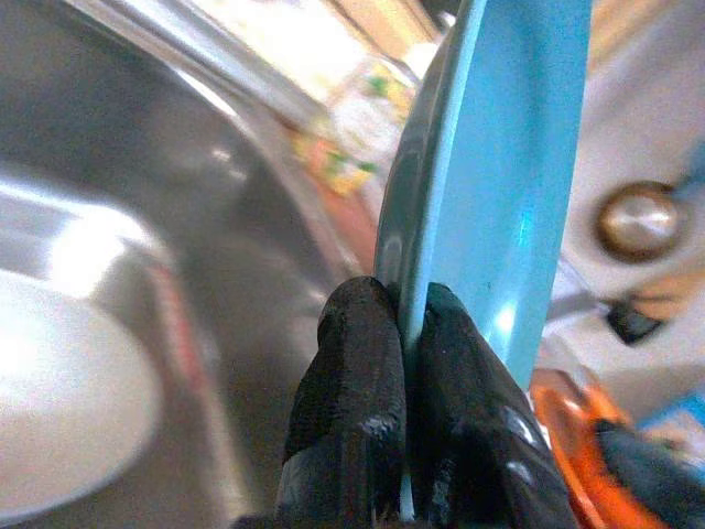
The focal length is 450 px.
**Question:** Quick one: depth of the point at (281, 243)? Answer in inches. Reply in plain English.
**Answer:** It's 13.8 inches away.

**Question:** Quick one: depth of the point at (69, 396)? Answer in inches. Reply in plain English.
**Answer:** It's 10.8 inches away.

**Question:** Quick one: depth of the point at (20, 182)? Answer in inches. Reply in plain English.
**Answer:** It's 12.6 inches away.

